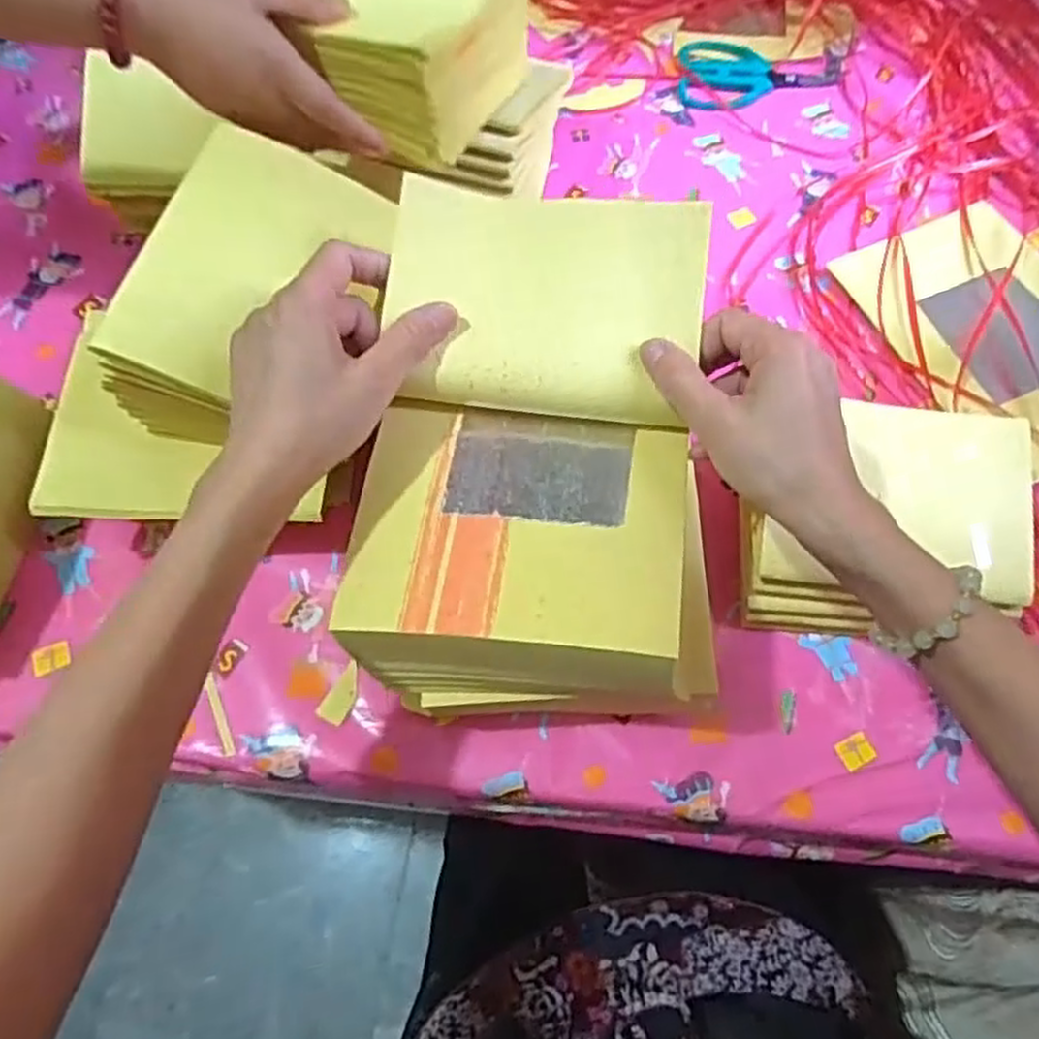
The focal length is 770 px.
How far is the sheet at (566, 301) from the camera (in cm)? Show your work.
Edges: (386, 287), (703, 314)
Physical span across the view ≈ 16.2 cm
Apparent span = √((703 - 386)² + (314 - 287)²) = 318 px
Depth = focal length × physical span / apparent span = 770 × 16.2 / 318 = 39.2 cm
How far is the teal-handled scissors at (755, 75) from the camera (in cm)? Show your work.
Edges: (679, 75), (840, 75)
Physical span across the view ≈ 15.1 cm
Apparent span = 840 - 679 = 161 px
Depth = focal length × physical span / apparent span = 770 × 15.1 / 161 = 72.2 cm
